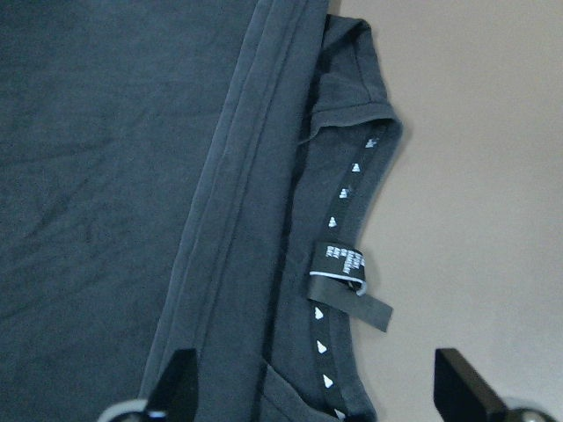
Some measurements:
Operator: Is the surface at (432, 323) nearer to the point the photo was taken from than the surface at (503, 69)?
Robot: Yes
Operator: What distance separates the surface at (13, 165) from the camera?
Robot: The camera is 286 mm from the surface at (13, 165).
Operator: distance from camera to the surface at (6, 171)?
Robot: Maybe 285 mm.
